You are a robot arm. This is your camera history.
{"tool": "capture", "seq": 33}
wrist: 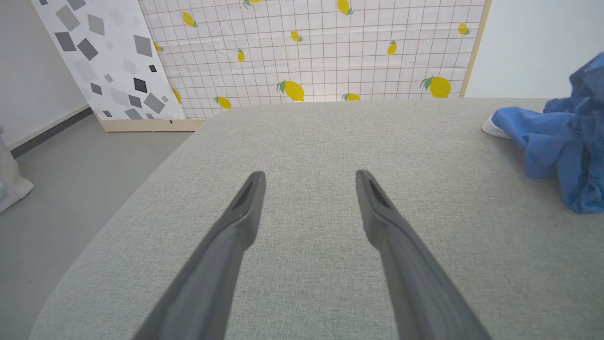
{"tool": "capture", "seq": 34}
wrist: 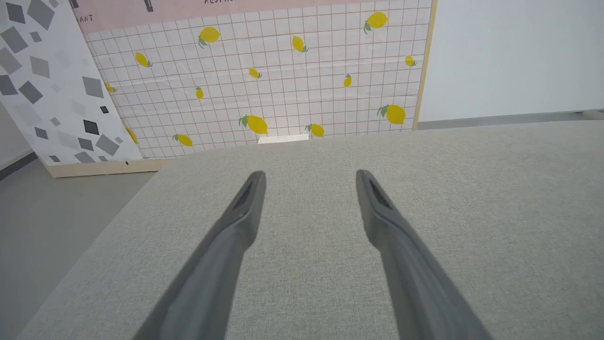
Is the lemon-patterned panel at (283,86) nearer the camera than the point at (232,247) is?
No

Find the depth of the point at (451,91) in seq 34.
Approximately 109.4 centimeters

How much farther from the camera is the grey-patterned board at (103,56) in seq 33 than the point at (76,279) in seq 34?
75.0 centimeters

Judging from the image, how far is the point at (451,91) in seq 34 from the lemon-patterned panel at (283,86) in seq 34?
Approximately 81.8 centimeters

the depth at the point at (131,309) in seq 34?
Approximately 21.9 centimeters

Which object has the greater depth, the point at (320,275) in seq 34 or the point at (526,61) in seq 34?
The point at (526,61) in seq 34

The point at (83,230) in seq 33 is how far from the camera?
Approximately 76.4 centimeters

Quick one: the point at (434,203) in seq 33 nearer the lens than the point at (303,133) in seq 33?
Yes

